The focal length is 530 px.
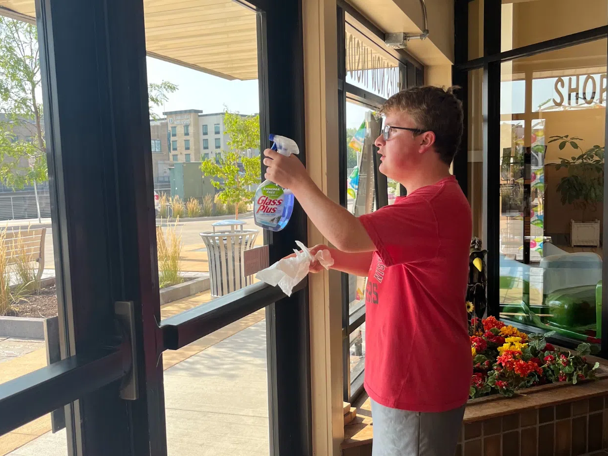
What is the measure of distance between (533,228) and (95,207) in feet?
12.0

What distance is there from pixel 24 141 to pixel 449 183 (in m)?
1.05

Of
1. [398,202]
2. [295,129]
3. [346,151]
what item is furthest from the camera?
[346,151]

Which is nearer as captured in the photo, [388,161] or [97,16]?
[97,16]

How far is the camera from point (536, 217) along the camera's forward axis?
4.05 metres

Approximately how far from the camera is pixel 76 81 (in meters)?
1.11

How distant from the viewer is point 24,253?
1052 mm

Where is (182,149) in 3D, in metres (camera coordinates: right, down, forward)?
(-0.35, -0.23, 1.51)

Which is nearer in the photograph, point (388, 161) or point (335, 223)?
point (335, 223)

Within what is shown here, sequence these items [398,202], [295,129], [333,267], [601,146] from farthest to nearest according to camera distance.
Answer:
[601,146]
[295,129]
[333,267]
[398,202]

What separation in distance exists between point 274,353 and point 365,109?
176cm

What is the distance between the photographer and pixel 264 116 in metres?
2.04

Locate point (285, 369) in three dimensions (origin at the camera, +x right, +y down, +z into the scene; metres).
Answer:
(-0.08, 0.59, 2.18)

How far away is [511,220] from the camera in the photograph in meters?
4.19

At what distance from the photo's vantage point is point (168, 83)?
143cm

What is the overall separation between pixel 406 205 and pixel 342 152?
1488mm

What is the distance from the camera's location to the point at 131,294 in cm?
121

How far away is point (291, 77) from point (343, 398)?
1.57 m

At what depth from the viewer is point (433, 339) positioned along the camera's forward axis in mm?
1476

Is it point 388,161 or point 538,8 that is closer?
point 388,161

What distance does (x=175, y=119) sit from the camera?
1.46 m

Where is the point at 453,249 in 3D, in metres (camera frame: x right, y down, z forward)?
(0.41, 0.06, 1.45)

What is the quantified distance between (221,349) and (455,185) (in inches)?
36.5
